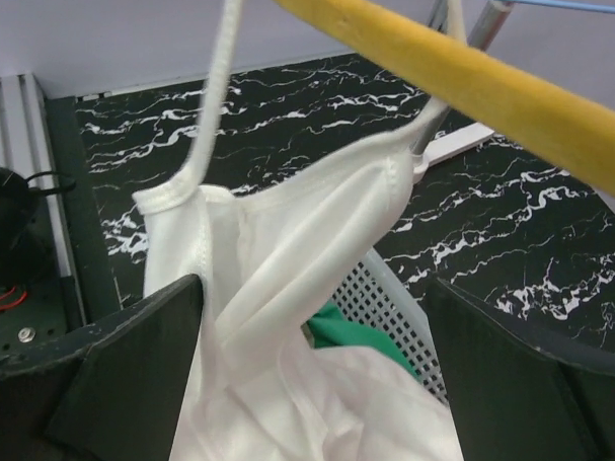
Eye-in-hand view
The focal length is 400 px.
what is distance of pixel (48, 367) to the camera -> 7.0 cm from the camera.
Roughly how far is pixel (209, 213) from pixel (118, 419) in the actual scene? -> About 8.0 cm apart.
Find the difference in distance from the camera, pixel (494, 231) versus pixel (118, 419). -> That's about 46.7 cm.
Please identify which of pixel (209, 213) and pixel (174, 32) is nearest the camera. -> Pixel (209, 213), by the look of it.
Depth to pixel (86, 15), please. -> Pixel (86, 15) sits about 54.4 cm away.
